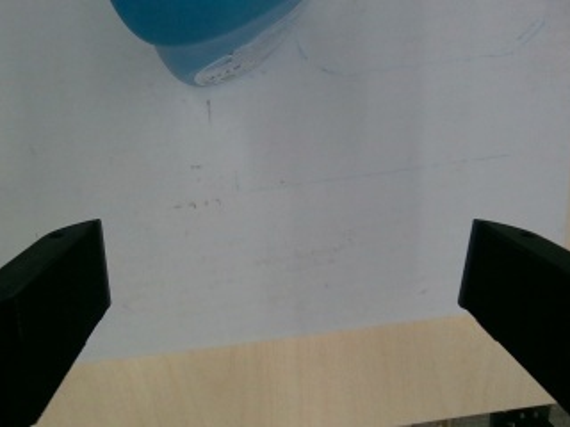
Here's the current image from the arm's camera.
[INFO] the point at column 191, row 191 distance from lens (mm): 270
[INFO] the point at column 284, row 112 z distance from camera (mm): 266
[INFO] depth of the point at column 68, row 354 (mm): 75
[INFO] the point at column 460, row 328 z-depth (mm): 328
[INFO] lens-to-point at column 239, row 281 distance (mm): 291
